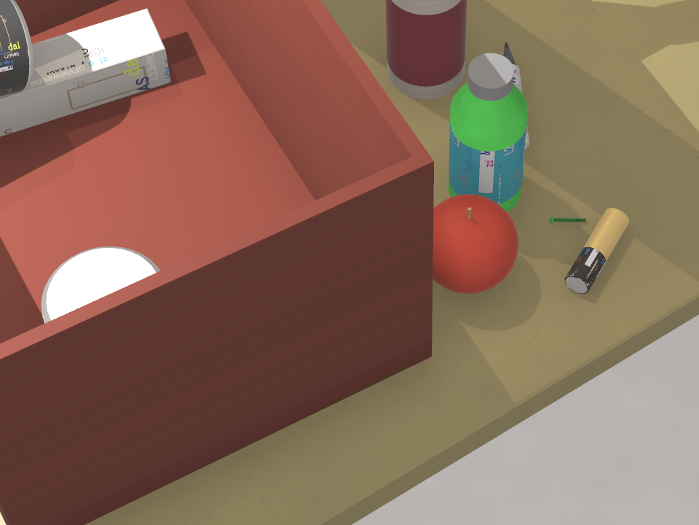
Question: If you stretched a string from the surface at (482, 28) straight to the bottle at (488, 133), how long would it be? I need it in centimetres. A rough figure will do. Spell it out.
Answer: twenty centimetres

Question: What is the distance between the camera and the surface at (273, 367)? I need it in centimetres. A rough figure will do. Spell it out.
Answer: one hundred twenty-one centimetres

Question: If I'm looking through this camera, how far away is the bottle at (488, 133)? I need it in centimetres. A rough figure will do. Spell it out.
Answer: one hundred twenty-nine centimetres

